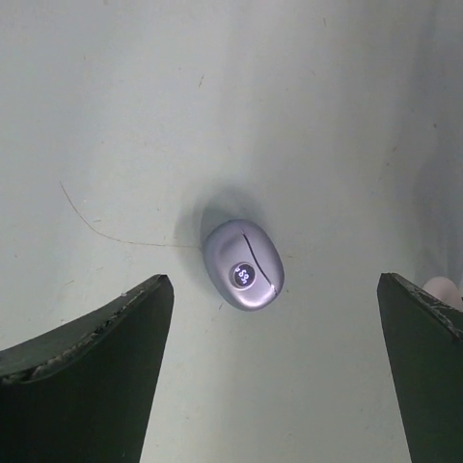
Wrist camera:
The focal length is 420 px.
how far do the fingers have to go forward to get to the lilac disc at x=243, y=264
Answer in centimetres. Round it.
8 centimetres

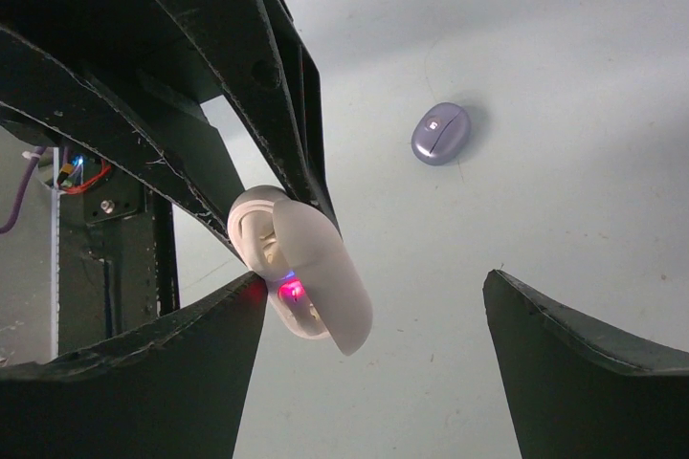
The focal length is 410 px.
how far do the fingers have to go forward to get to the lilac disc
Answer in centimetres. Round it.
24 centimetres

